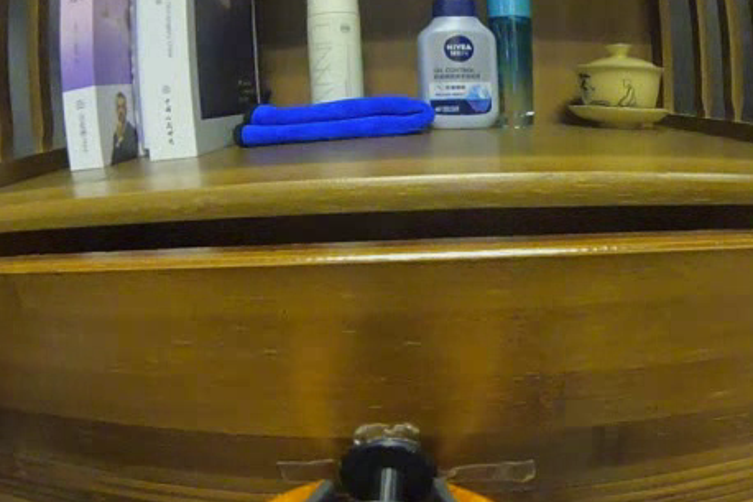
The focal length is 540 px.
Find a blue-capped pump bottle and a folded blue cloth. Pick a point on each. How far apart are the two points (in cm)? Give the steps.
Blue-capped pump bottle: pixel (457, 58), depth ≈ 37.8 cm
Folded blue cloth: pixel (336, 119), depth ≈ 35.8 cm
Difference in the image plane ≈ 11.0 cm
Depth difference = 37.8 - 35.8 = 2.0 cm
Straight-line distance = √(difference in the image plane² + depth difference²) = √(11.0² + 2.0²) = 11.2 cm
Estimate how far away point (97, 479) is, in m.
0.156
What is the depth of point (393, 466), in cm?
12.7
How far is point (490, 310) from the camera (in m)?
0.124
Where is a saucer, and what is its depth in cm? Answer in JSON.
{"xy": [619, 117], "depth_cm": 39.2}
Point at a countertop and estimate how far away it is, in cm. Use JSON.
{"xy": [398, 181], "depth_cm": 18.0}
